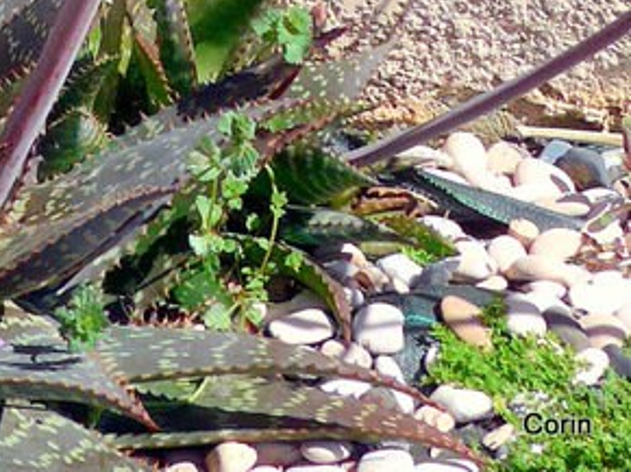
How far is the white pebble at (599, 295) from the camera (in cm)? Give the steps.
Endpoints: (569, 293), (630, 293)
Physical size: about 3.7 cm
Size in pixels = 630 - 569 = 61 px
Focal length: about 6360 px
Distance from the camera = focal length * physical size / size in pixels = 6360 * 3.7 / 61 = 385.8 cm
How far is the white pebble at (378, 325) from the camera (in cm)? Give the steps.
Endpoints: (378, 301), (378, 356)
Physical size: about 3.1 cm
Size in pixels = 356 - 301 = 55 px
Distance from the camera = focal length * physical size / size in pixels = 6360 * 3.1 / 55 = 358.5 cm
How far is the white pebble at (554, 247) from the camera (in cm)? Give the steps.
Endpoints: (530, 246), (581, 246)
Physical size: about 3.0 cm
Size in pixels = 581 - 530 = 51 px
Distance from the camera = focal length * physical size / size in pixels = 6360 * 3.0 / 51 = 374.1 cm
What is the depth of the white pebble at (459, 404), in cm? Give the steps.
Endpoints: (431, 398), (494, 411)
Physical size: about 3.7 cm
Size in pixels = sqrt((494 - 431)^2 + (411 - 398)^2) = 64 px
Distance from the camera = focal length * physical size / size in pixels = 6360 * 3.7 / 64 = 367.7 cm
